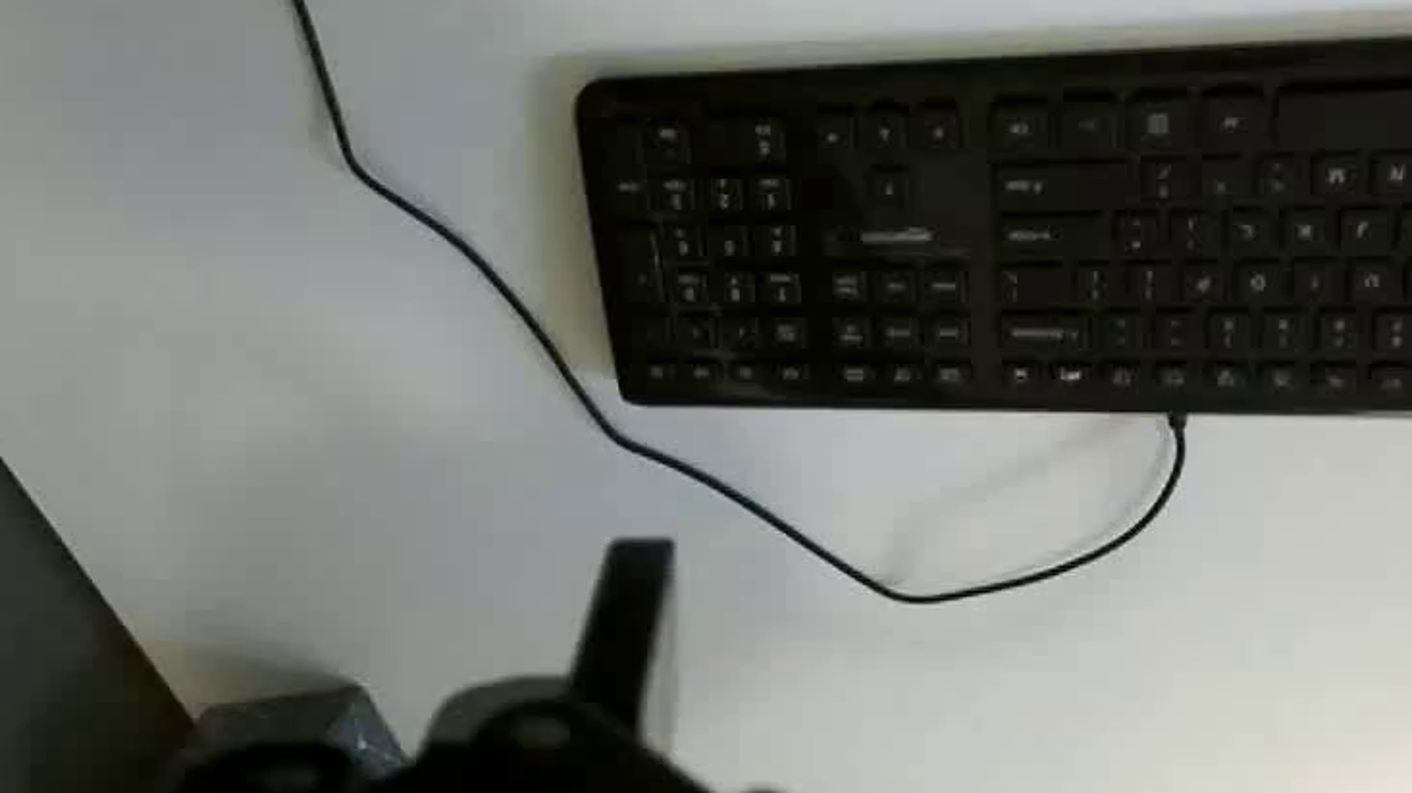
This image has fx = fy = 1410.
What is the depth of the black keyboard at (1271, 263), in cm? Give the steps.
Physical span ~ 13.2 cm
Opposite edges: (1265, 46), (1276, 411)
Apparent span = sqrt((1276 - 1265)**2 + (411 - 46)**2) = 365 px
Distance from the camera = focal length * physical span / apparent span = 1410 * 13.2 / 365 = 51.0 cm
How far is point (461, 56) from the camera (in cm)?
55.3
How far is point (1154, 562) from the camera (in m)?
0.597
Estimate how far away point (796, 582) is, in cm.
65.0
